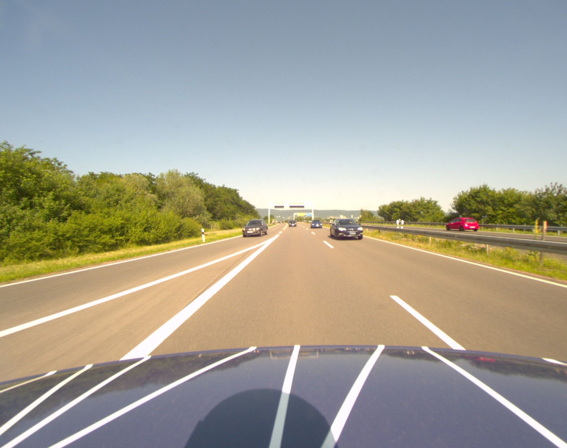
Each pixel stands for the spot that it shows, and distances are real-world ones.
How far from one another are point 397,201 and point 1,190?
197ft

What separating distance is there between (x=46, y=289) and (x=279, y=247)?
31.9 ft

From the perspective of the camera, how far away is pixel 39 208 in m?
15.4

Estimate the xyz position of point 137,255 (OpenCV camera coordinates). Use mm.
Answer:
(-7633, 1631, 13582)

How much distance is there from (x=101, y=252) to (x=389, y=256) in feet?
57.4

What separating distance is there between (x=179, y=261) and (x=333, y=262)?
270 inches

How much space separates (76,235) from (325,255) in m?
14.8

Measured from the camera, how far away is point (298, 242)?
56.3ft

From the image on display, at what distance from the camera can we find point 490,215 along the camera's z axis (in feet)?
101

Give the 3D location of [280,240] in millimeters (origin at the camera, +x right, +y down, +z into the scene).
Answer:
(-192, 1266, 19686)

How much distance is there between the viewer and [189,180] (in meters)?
53.5

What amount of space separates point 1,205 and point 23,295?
38.5 ft

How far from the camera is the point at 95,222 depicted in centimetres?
1623

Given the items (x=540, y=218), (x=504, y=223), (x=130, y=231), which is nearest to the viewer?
(x=130, y=231)

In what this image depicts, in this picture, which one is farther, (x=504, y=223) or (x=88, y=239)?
(x=504, y=223)

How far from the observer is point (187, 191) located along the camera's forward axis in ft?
157

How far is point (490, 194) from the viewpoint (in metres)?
30.3

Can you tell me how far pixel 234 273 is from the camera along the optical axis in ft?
26.0

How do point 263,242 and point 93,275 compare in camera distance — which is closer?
point 93,275

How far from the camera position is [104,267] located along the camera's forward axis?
10.8 meters

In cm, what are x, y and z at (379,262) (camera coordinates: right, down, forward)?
(357, 143, 898)

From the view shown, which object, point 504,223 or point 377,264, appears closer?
point 377,264

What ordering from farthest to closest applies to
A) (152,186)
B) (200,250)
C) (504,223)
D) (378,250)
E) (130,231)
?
(152,186) → (504,223) → (130,231) → (200,250) → (378,250)
